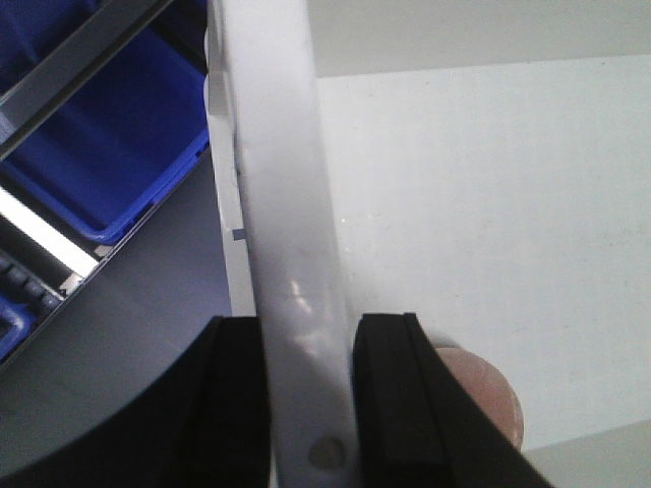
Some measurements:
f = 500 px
Prompt: Which is further into the scene, pixel [591, 378] or pixel [352, 357]?
Response: pixel [591, 378]

Prompt: How far from the camera would you say pixel [377, 302] is? No need to be exact.
Response: around 328 mm

Prompt: From the viewpoint of this shot, is pixel [180, 453] under 200 mm away? Write 1 for yes and 0 for no.
Response: 1

Prompt: What's the range from the camera to pixel [233, 26]? No need to be exact.
Response: around 84 mm

Prompt: Checking: how far is pixel [545, 221] from my camera right now? No need to be exact.
Response: around 356 mm

Prompt: Give me the range from the camera to pixel [223, 340]. No need to be exact.
Response: around 97 mm

